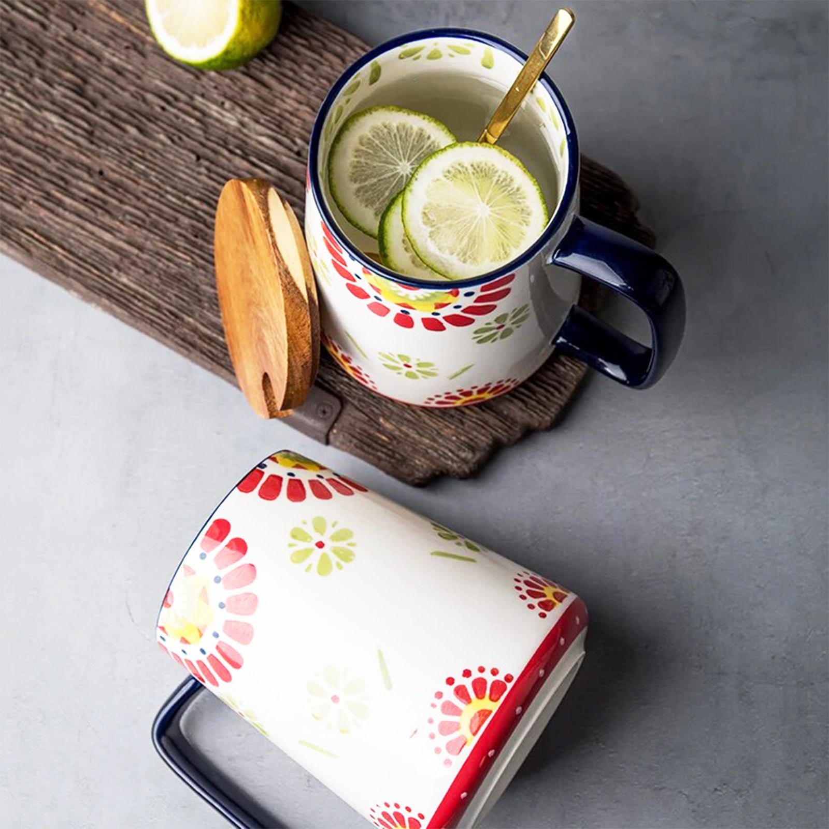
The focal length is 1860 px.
**Question:** What's the biggest dimension of the wooden lid? Round it.
**Answer:** about 8 centimetres

**Question:** How wide does the hand have to open to take the floral patterned mug at (491, 304)? Round it.
**Answer:** about 10 centimetres

**Question:** To pick up the blue mug rim at (472, 37), how wide is it across? Round it.
**Answer:** about 9 centimetres

**Question:** To grasp the lime slice at (472, 210), what opening width is needed? Round it.
**Answer:** about 5 centimetres

**Question:** Estimate depth: the wooden lid. Round it.
**Answer:** about 65 centimetres

**Question:** Depth of the floral patterned mug at (491, 304) from the viewer? Round it.
**Answer:** about 60 centimetres

